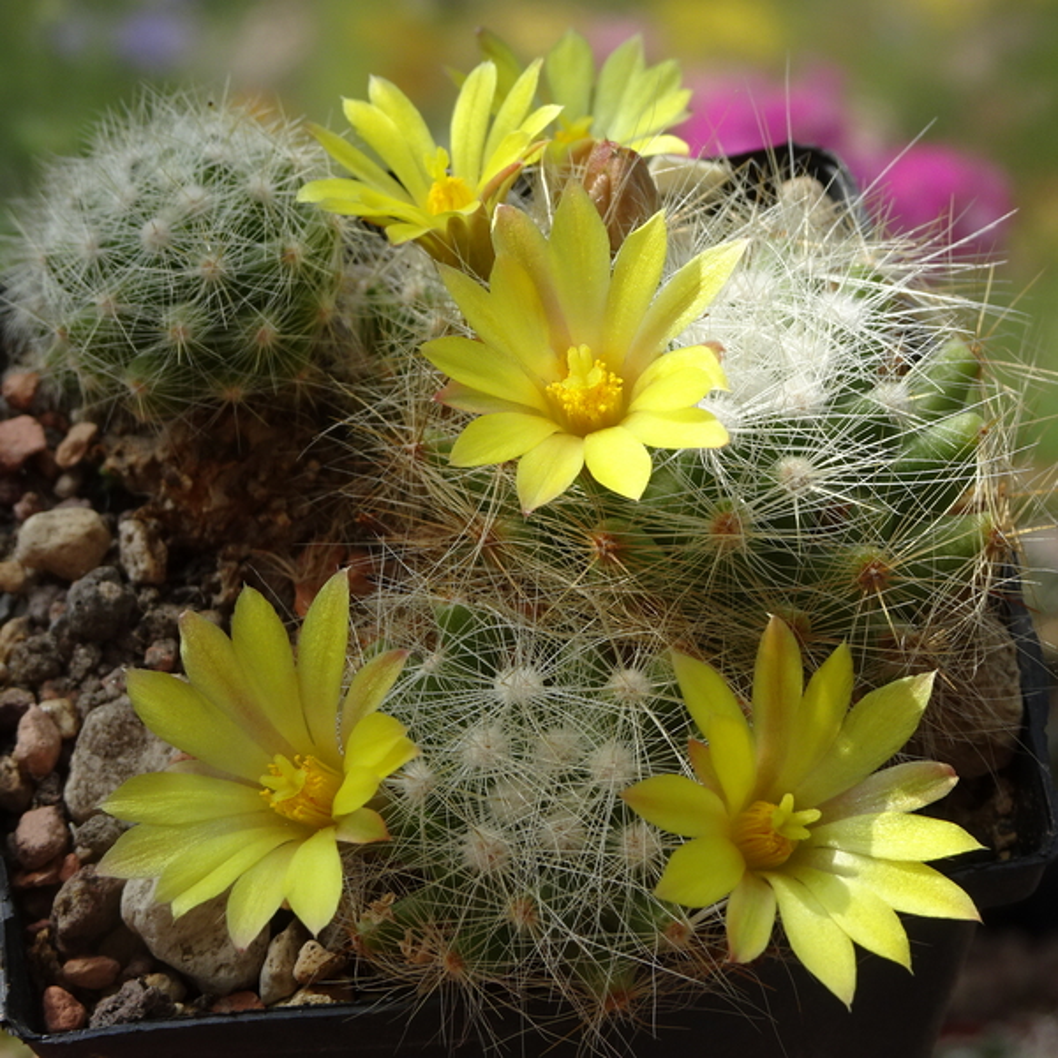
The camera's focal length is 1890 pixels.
Input: 11 in — is the reddish pebble near (37, 743) closer than that to the camera?
Options: No | Yes
Output: Yes
Input: Roughly how far is the small pebble near (64, 542) from the yellow flower near (806, 812) in the actual scene?
Options: 2.9 in | 4.1 in | 8.5 in | 5.9 in
Output: 2.9 in
Input: Please estimate how far the cluster of cactus near (658, 575) lies from the white stone near (194, 940).
Options: 1.8 in | 3.7 in | 0.9 in | 7.5 in
Output: 1.8 in
Input: In this picture, how far from the camera is the cluster of cactus near (658, 575)?
Options: 5.6 in | 11.4 in
Output: 5.6 in
